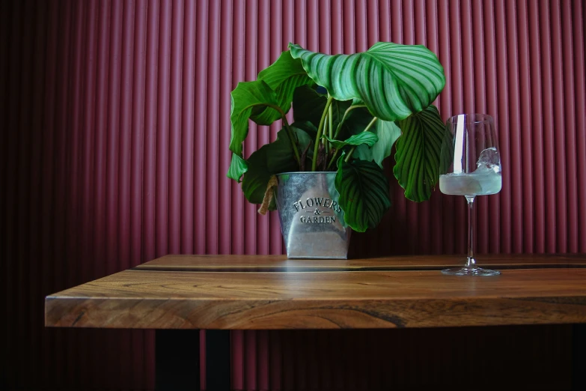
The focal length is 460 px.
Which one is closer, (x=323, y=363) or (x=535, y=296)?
(x=535, y=296)

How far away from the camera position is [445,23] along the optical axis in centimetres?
119

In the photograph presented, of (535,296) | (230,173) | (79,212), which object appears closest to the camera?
(535,296)

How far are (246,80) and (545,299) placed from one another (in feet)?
2.84

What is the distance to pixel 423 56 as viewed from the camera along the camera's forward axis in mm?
725

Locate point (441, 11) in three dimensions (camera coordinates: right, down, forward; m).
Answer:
(0.39, -0.48, 1.19)

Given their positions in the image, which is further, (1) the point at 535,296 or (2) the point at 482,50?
(2) the point at 482,50

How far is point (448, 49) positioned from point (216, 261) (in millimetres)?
800

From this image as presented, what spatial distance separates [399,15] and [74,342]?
1.16 m

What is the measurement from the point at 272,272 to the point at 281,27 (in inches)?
27.6

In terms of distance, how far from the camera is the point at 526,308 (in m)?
0.49

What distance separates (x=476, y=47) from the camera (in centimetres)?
119

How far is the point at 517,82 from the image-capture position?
119 centimetres

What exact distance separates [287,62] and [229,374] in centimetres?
63

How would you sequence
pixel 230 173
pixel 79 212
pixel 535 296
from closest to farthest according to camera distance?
pixel 535 296 < pixel 230 173 < pixel 79 212

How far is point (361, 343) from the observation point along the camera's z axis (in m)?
1.11

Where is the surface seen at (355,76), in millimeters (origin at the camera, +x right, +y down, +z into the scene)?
(95, -179, 690)

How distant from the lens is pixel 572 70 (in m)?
1.20

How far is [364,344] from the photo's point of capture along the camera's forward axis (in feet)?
3.66

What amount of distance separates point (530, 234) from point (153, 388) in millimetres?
1029

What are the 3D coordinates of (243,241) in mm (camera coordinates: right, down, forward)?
(-124, 115, 1144)

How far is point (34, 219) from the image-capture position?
1.13 meters
